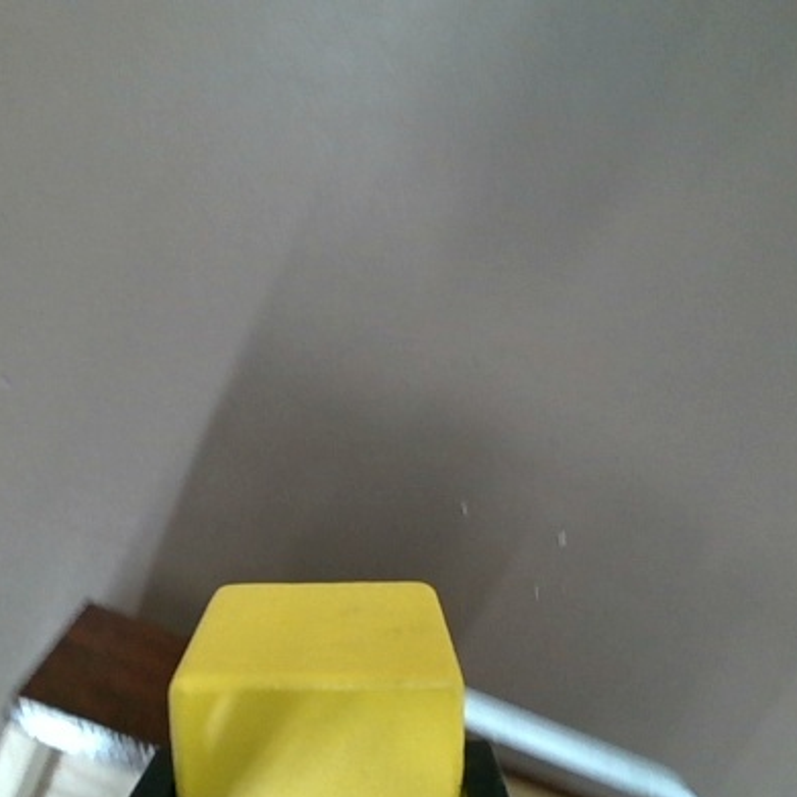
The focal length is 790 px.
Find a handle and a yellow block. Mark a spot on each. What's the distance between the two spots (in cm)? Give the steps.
Handle: at (588, 757), depth ≈ 28.0 cm
Yellow block: at (314, 753), depth ≈ 13.5 cm
Offset in the image plane ≈ 9.9 cm
Depth offset = 28.0 - 13.5 = 14.5 cm
Total distance = √(offset in the image plane² + depth offset²) = √(9.9² + 14.5²) = 17.6 cm
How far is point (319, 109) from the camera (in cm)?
35.2
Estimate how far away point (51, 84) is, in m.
0.34
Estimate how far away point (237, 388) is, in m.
0.39
